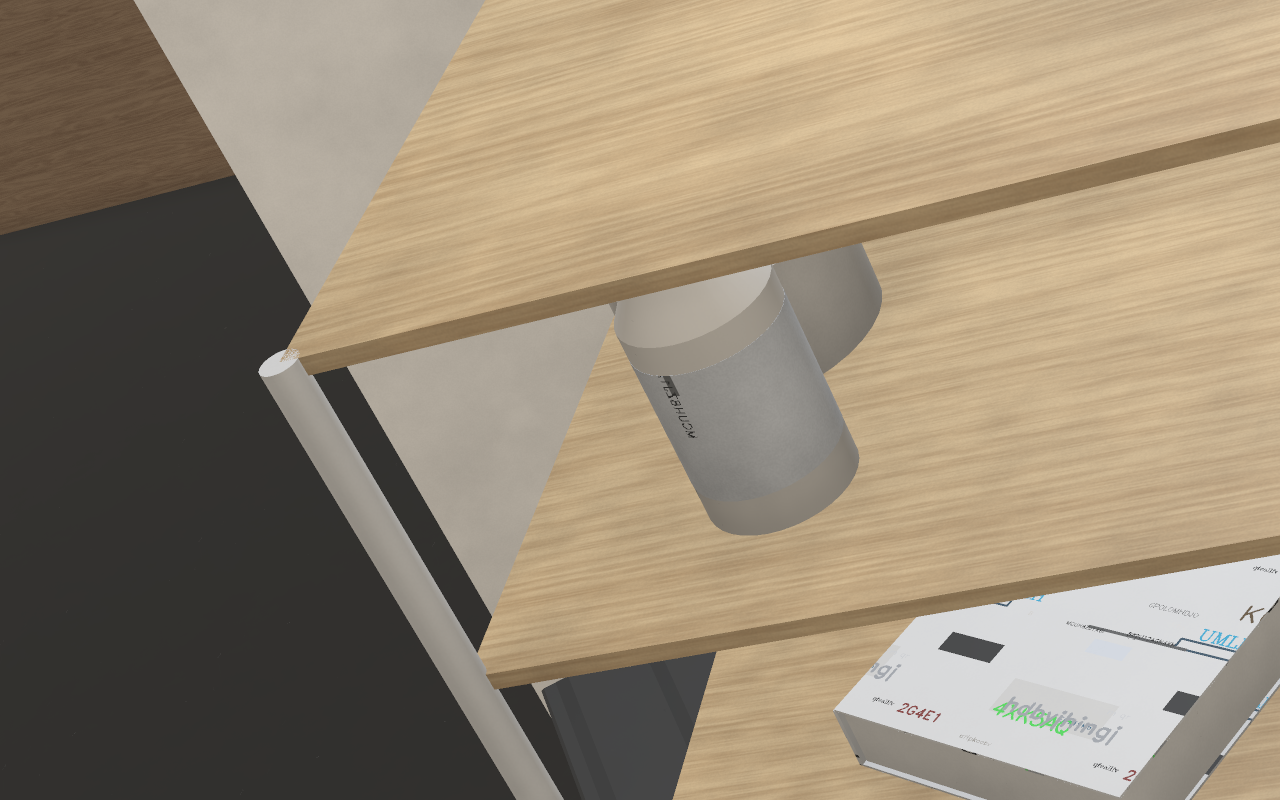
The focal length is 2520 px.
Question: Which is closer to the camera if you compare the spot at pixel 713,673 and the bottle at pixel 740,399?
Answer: the bottle at pixel 740,399

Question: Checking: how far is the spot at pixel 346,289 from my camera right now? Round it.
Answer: around 0.79 m

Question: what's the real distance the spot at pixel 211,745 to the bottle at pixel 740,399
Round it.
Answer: around 2.16 m

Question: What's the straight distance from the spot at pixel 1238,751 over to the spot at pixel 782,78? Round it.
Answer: around 0.28 m

